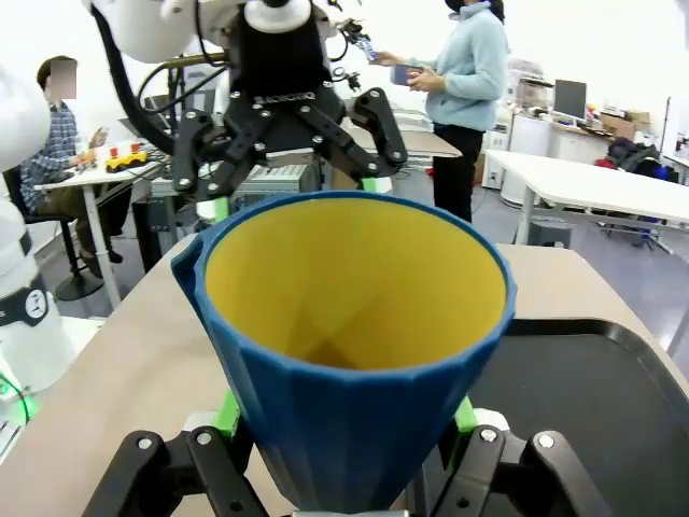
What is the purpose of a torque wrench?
A torque wrench is used to tighten a fastener to a specified torque.
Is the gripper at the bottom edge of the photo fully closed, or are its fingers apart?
Its fingers are apart, on either side of an object.
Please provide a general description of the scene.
The photo shows an indoor workspace with white tables, robotic equipment and a blue cup with a yellow interior in the foreground. Another robotic gripper is visible above the cup. In the background, one person is seated at a table and another is standing.
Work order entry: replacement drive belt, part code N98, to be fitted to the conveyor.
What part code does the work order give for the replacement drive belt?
N98.
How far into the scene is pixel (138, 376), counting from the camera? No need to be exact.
around 0.29 meters
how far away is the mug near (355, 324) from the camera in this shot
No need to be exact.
around 0.14 meters
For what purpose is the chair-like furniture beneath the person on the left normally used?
Sitting.
